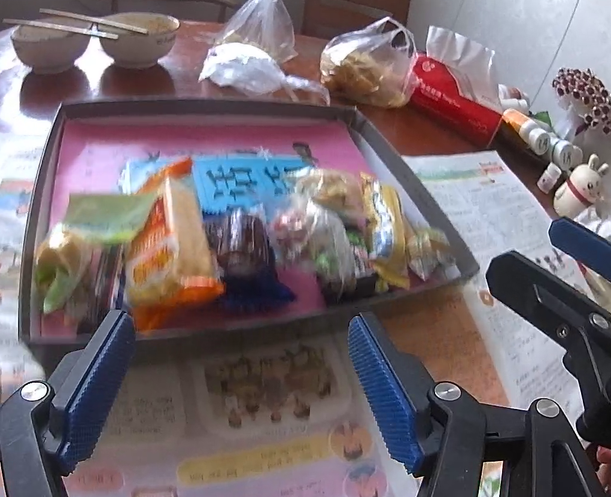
How far does the camera sit from the surface at (46,195)? ~8.1 inches
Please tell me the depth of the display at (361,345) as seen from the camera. I can't spot any display.
What's the depth of the grey tray at (193,106) in this frame? ~12.3 inches
